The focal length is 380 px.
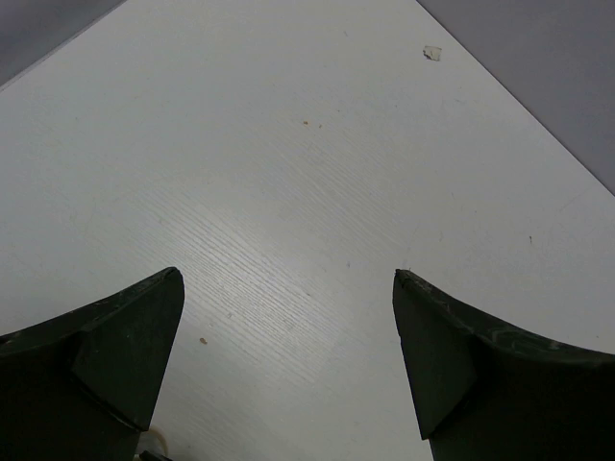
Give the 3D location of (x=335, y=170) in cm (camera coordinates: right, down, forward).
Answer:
(3.7, -6.6, 39.3)

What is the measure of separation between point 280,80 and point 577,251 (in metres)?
0.438

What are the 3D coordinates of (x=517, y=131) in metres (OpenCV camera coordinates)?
(0.293, -0.139, 0.504)

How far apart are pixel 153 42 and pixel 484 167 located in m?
0.399

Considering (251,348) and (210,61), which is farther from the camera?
(210,61)

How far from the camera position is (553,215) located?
1.612ft

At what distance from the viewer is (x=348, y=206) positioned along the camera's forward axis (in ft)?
1.273

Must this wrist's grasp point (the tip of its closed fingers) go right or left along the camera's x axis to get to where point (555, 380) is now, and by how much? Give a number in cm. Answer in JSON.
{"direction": "right", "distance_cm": 4.2}

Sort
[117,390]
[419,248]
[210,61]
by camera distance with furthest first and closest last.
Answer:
[419,248] → [210,61] → [117,390]

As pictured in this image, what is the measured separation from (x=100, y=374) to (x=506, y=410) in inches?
3.43

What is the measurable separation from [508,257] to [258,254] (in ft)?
1.001

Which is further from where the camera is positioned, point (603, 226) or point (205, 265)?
point (603, 226)

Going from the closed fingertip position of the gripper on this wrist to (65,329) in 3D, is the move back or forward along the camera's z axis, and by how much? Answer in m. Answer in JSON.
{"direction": "back", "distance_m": 0.066}

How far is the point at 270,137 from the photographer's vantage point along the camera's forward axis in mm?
375

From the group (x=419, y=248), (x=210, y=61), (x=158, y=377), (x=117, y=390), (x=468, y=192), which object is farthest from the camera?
(x=468, y=192)

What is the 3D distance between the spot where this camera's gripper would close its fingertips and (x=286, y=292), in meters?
0.200

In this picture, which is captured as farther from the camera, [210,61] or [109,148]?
[210,61]

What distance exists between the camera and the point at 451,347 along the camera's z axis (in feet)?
0.299

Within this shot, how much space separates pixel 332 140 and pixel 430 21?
0.247 meters

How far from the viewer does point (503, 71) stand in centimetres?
50.8

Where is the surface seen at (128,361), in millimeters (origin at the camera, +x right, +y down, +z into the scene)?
(-47, 35, 103)

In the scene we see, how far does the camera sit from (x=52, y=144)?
1.003 feet

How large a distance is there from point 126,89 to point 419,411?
347 mm

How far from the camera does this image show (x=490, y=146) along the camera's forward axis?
18.85 inches

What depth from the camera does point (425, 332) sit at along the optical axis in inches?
4.32

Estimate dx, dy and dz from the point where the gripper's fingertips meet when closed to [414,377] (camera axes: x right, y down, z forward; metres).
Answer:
(0.042, 0.029, -0.029)

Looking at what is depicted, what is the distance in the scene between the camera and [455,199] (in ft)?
1.440
